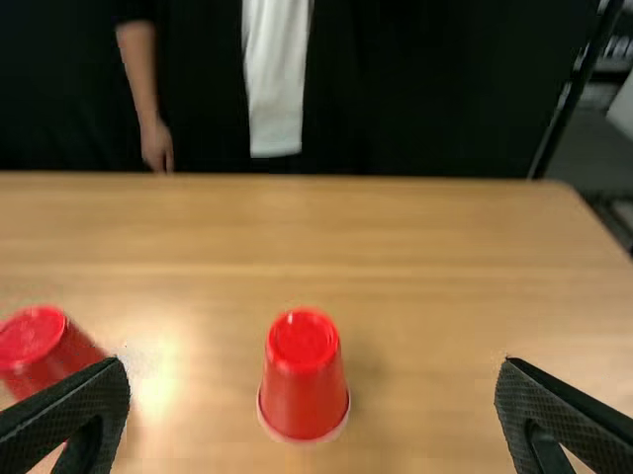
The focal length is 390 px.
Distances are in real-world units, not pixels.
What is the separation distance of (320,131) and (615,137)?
1.616 m

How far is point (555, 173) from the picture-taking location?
1438 millimetres

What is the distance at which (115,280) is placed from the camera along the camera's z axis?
0.524m

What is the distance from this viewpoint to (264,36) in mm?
607

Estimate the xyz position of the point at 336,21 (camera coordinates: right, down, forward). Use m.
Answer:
(0.044, -0.356, 0.623)

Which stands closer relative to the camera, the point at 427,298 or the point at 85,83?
the point at 427,298

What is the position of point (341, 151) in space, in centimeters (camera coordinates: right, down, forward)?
(6.4, -17.8, 78.4)

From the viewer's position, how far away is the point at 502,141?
0.851 metres

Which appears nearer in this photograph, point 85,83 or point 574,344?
point 574,344

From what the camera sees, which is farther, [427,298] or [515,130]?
[515,130]

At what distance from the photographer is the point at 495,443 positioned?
37.5 centimetres

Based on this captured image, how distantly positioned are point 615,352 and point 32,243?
803 millimetres

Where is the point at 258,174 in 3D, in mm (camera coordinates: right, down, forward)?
(-105, -132, 783)

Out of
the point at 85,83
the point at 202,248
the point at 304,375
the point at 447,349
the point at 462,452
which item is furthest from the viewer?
the point at 85,83

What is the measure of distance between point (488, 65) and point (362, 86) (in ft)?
0.823

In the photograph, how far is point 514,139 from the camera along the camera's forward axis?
0.853 metres

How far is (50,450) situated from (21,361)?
315mm

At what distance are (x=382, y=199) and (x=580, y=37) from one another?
0.515 meters

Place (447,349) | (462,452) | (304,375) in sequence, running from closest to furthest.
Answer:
1. (304,375)
2. (462,452)
3. (447,349)

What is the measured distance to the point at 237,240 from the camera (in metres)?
0.584

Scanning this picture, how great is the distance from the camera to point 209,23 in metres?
0.594

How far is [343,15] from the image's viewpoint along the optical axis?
0.620 metres

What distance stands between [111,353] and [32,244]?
26.2 cm
